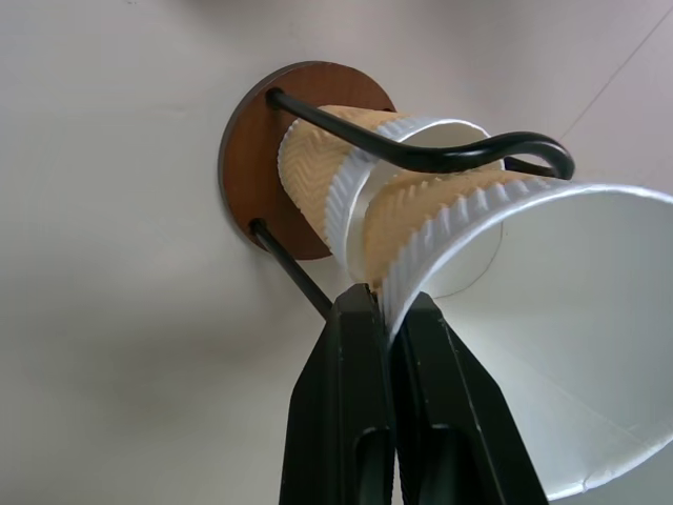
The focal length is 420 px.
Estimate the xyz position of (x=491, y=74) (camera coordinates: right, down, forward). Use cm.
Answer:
(10.3, -11.5, 26.5)

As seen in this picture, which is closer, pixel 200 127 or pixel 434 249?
pixel 434 249

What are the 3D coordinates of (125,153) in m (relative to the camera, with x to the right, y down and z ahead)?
(-0.093, -0.045, 0.186)

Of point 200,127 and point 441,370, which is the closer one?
point 441,370

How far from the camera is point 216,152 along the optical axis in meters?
0.206

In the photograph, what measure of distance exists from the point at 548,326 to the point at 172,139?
0.566 feet

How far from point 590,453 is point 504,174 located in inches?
2.79

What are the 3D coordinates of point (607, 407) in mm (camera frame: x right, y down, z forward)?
(70, 40, 104)

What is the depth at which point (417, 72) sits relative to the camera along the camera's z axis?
0.785ft

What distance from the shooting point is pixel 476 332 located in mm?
140

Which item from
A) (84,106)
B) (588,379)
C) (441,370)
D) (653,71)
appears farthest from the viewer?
(653,71)

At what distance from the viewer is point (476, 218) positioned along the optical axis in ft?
0.249

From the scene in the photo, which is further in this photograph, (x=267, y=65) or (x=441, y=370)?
(x=267, y=65)

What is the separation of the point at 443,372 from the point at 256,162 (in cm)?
16.7

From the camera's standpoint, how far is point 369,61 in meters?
0.222

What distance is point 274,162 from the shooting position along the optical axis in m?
0.213

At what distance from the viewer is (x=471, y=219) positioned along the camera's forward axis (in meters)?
0.076

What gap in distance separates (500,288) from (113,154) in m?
0.170

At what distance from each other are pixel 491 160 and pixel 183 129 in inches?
5.80

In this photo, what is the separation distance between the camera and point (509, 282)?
13.4 cm

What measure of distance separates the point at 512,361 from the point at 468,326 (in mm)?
20

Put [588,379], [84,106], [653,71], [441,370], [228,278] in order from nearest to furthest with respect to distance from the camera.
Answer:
[441,370]
[588,379]
[84,106]
[228,278]
[653,71]

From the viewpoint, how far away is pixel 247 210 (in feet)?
0.717
